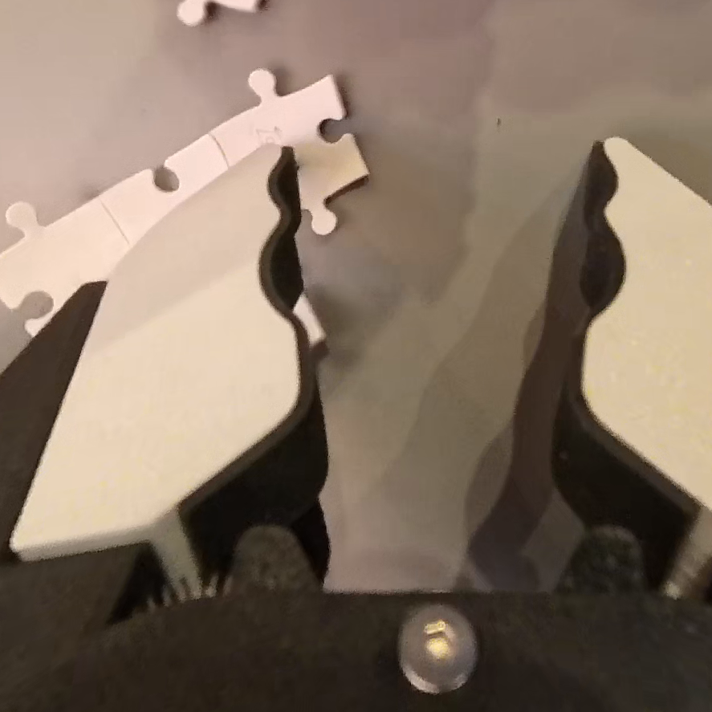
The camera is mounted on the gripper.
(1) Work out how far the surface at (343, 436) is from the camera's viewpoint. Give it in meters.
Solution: 0.167m.
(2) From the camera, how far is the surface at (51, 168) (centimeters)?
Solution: 15.5cm.
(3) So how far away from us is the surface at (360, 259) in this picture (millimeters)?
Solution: 150mm.
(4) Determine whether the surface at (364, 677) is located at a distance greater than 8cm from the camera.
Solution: No.
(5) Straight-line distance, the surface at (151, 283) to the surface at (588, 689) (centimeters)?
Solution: 7.0cm.
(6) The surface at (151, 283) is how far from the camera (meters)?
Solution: 0.094m.
